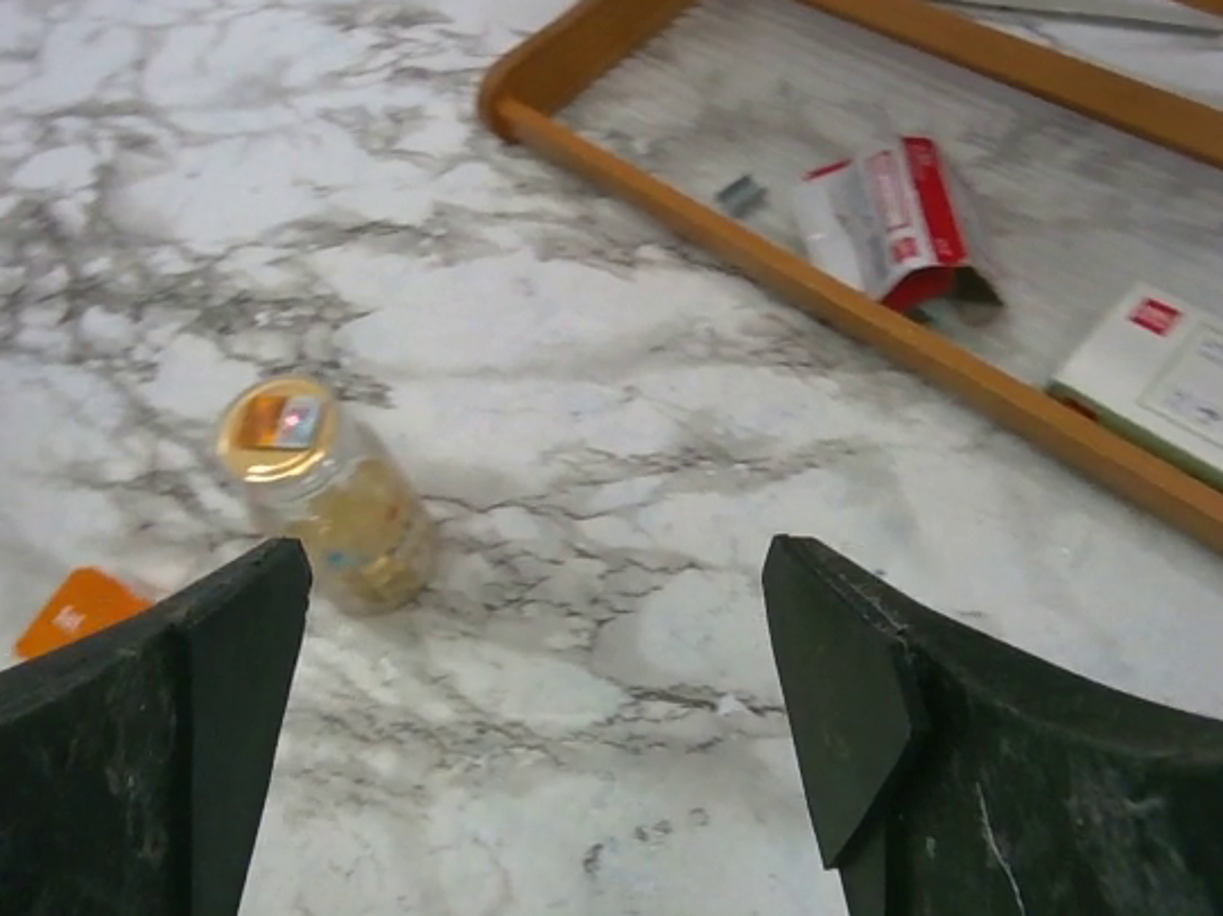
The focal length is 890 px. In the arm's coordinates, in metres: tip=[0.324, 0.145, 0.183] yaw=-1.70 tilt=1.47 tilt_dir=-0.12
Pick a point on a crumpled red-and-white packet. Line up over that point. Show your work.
Crumpled red-and-white packet: pixel (887, 213)
Spot straight below the gripper: (630, 785)
Offset right in the picture ≈ 0.115 m
Offset up in the picture ≈ 0.195 m
Picture right, in the arm's axes = (cos(yaw), sin(yaw)) = (cos(-1.70), sin(-1.70)) = (-0.129, -0.992)
Picture up, in the arm's axes = (-sin(yaw), cos(yaw)) = (0.992, -0.129)
Move = offset right * picture right + offset up * picture up = 0.115 * (-0.129, -0.992) + 0.195 * (0.992, -0.129) = (0.179, -0.139) m
Goal = tip + move = (0.324, 0.145) + (0.179, -0.139) = (0.503, 0.006) m
Distance to move = sqrt(0.179^2 + (-0.139)^2) = 0.227 m
Lined up already (within 0.02 m)? 0.227 >= 0.02, so no
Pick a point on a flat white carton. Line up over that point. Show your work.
Flat white carton: pixel (1201, 385)
Spot straight below the gripper: (630, 785)
Offset right in the picture ≈ 0.198 m
Offset up in the picture ≈ 0.105 m
Picture right, in the arm's axes = (cos(yaw), sin(yaw)) = (cos(-1.70), sin(-1.70)) = (-0.129, -0.992)
Picture up, in the arm's axes = (-sin(yaw), cos(yaw)) = (0.992, -0.129)
Move = offset right * picture right + offset up * picture up = 0.198 * (-0.129, -0.992) + 0.105 * (0.992, -0.129) = (0.079, -0.210) m
Goal = tip + move = (0.324, 0.145) + (0.079, -0.210) = (0.403, -0.065) m
Distance to move = sqrt(0.079^2 + (-0.210)^2) = 0.224 m
Lined up already (within 0.02 m)? 0.224 >= 0.02, so no
